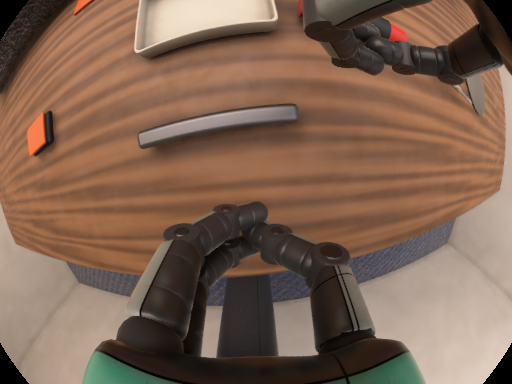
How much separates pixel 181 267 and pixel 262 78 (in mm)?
161

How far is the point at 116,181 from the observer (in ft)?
0.556

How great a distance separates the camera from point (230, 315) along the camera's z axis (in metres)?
0.418

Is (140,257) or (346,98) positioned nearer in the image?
(346,98)

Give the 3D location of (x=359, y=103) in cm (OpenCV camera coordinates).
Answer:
(10.8, -9.2, 14.9)

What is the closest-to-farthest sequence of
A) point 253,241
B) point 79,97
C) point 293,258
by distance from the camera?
1. point 293,258
2. point 253,241
3. point 79,97

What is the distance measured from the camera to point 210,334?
0.969 meters

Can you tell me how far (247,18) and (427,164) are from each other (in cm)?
29.0

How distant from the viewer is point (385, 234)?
201 millimetres

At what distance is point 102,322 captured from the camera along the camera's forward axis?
2.879 ft

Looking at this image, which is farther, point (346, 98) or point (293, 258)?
point (346, 98)

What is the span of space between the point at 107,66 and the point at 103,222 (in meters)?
0.208

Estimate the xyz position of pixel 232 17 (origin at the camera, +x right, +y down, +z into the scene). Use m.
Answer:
(-0.023, -0.173, 0.116)

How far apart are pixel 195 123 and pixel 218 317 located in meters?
1.440

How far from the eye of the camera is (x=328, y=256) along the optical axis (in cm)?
7.5

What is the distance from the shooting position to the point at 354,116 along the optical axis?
0.154 metres

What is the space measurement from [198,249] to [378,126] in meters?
0.205

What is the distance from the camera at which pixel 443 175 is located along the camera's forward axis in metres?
0.175

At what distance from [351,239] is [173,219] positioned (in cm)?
21.7

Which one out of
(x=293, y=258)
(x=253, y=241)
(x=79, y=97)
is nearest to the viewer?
(x=293, y=258)

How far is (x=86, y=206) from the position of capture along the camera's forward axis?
0.179m

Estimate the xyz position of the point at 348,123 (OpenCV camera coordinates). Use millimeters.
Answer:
(94, -70, 156)
